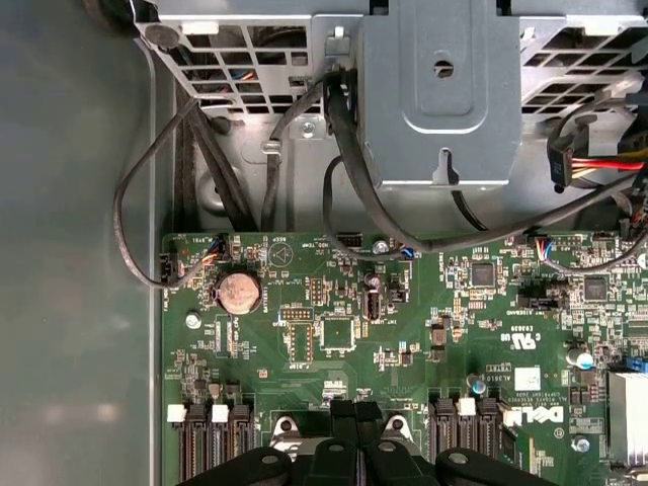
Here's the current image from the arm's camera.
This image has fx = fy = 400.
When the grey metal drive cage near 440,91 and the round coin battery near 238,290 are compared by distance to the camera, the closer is the grey metal drive cage.
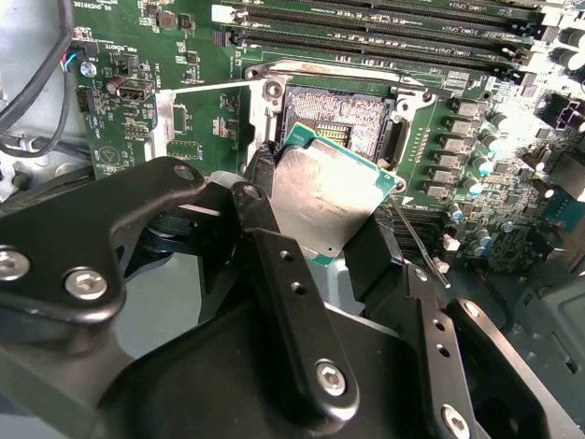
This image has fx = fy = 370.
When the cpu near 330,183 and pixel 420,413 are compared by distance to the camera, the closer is pixel 420,413.
